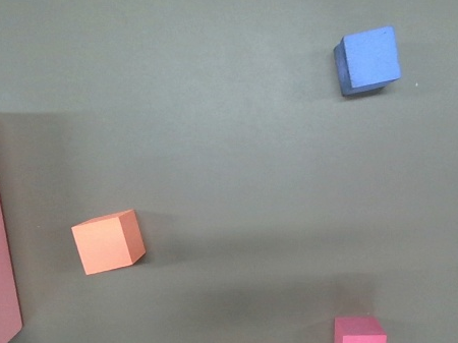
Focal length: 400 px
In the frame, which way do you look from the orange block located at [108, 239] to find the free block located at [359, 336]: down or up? down
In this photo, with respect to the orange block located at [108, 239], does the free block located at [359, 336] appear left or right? right
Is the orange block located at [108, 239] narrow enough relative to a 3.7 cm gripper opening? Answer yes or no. no
